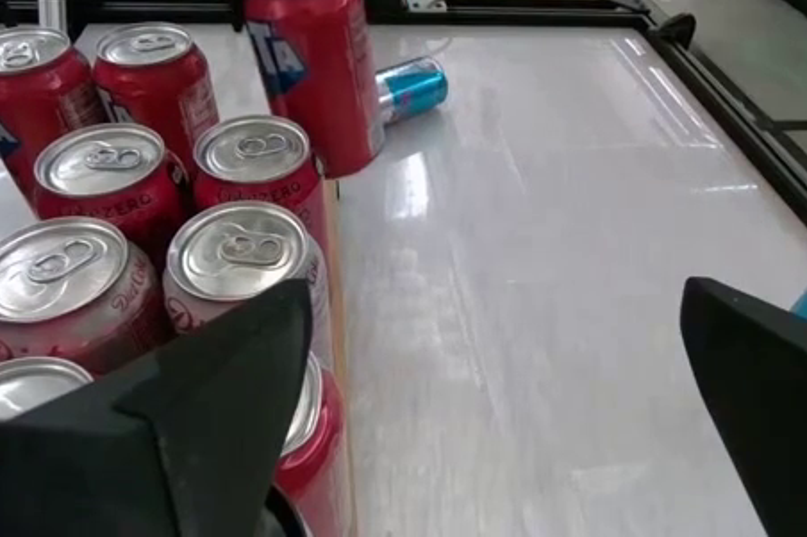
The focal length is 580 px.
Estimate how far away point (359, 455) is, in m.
0.342
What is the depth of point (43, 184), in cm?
24.8
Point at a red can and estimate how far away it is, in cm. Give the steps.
Location: (306, 16)
Edge pixels: (262, 73), (369, 55)
Span in pixels = sqrt((369 - 262)^2 + (73 - 55)^2) = 109 px
Physical span ≈ 5.5 cm
Depth = focal length * physical span / span in pixels = 580 * 5.5 / 109 = 29.3 cm
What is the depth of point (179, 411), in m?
0.061
